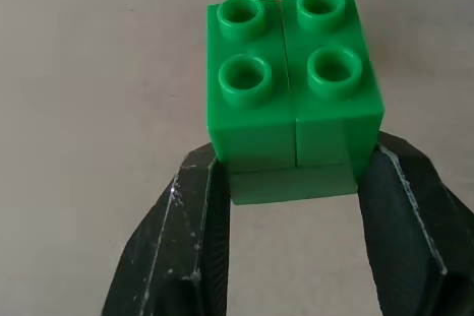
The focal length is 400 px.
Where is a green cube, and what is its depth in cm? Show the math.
Pixel: (284, 89)
Opposite edges: (207, 101), (378, 88)
Size in the image = √((378 - 207)² + (101 - 88)²) = 171 px
True size ≈ 3.4 cm
Depth = focal length × true size / size in the image = 400 × 3.4 / 171 = 8.0 cm
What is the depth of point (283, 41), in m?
0.09
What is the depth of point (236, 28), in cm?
8.4
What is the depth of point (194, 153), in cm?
9.0
